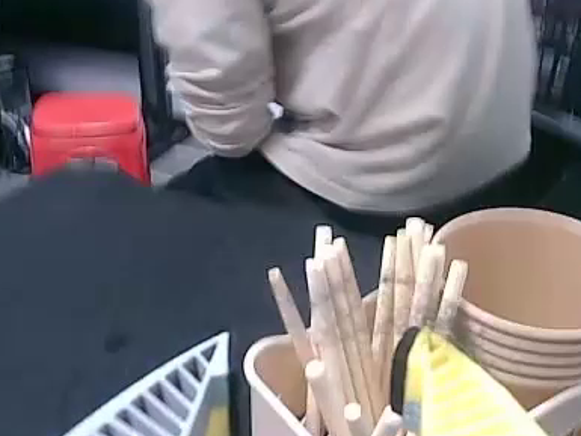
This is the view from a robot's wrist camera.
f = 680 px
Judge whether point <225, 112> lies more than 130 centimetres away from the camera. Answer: no
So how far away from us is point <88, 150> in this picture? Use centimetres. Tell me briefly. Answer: Roughly 155 centimetres from the viewpoint.
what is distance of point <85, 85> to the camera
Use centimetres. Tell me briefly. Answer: About 212 centimetres.
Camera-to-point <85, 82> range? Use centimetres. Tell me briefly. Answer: The depth is 211 centimetres.
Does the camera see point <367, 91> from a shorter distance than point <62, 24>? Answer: yes
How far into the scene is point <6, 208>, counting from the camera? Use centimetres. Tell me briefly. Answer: It's about 63 centimetres away.
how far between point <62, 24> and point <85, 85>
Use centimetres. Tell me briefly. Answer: I'd say 19 centimetres.
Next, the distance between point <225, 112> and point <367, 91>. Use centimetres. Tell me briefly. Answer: Around 14 centimetres, point to point.
